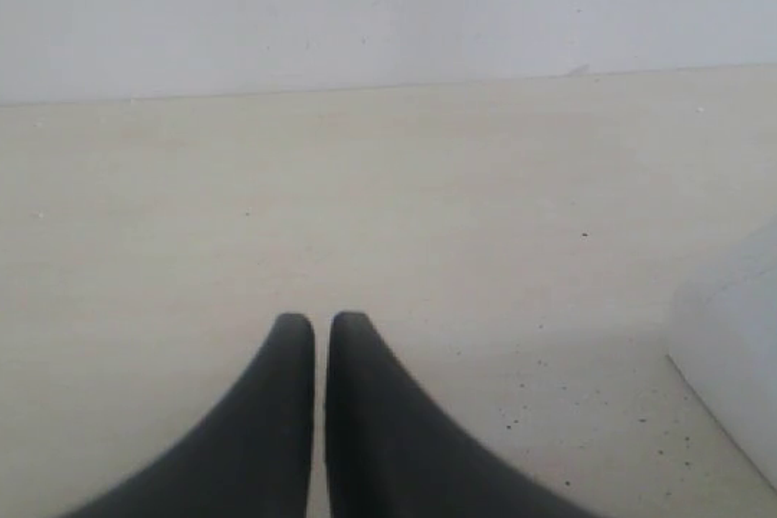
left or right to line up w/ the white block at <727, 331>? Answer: right
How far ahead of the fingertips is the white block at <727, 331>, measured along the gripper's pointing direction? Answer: 6.6 inches
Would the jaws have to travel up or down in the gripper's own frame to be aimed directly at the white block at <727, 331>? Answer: down
